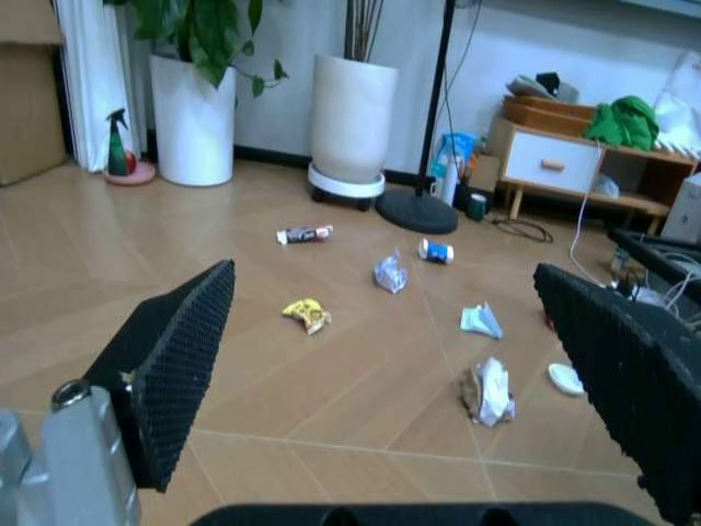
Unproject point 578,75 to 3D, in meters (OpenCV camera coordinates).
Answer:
(1.299, -0.807, 1.980)

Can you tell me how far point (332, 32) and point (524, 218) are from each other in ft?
4.30

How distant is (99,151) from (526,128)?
2032mm

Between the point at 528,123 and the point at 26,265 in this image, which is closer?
the point at 26,265

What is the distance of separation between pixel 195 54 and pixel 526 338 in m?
1.45

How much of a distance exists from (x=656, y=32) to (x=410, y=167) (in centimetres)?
141.6

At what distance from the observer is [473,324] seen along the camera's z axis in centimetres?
105.1

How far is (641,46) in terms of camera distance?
1.93 metres

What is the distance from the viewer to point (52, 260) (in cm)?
102.3

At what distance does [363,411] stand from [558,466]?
1.347 feet

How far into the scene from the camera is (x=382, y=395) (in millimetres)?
811

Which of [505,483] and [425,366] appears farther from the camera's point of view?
[425,366]

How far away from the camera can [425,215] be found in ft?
5.50

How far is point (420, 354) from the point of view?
37.13 inches

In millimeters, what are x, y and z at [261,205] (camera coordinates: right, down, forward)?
(-393, -203, 1592)

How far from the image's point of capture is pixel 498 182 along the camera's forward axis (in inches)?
77.10

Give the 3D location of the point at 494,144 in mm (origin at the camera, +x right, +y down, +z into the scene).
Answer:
(814, -509, 1971)

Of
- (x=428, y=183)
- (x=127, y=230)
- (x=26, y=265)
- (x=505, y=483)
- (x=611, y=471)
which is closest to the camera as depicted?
(x=505, y=483)

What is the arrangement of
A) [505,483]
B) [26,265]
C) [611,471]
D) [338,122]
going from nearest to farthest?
1. [505,483]
2. [611,471]
3. [26,265]
4. [338,122]

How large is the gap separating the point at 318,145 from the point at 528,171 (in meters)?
1.10

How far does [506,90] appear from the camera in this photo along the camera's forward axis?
2.01 m

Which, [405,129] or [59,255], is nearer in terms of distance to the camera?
[59,255]

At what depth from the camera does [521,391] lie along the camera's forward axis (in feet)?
2.91
